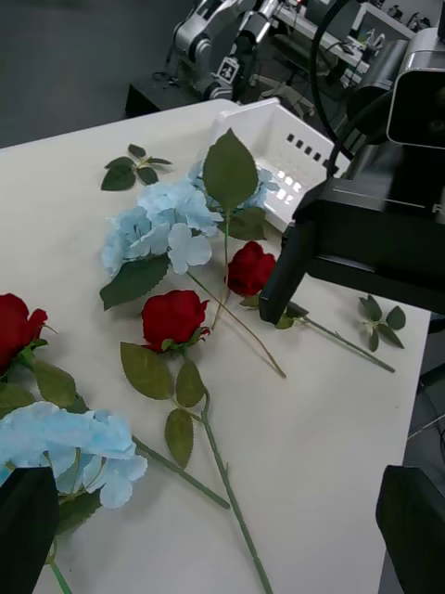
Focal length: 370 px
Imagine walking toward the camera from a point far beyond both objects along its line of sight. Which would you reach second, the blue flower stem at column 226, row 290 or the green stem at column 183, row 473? The green stem
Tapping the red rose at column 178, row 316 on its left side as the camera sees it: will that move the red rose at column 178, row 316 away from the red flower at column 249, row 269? No
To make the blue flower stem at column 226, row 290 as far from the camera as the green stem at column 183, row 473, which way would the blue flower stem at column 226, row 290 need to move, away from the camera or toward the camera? Toward the camera
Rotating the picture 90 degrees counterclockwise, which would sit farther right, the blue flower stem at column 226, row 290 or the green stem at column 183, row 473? The green stem
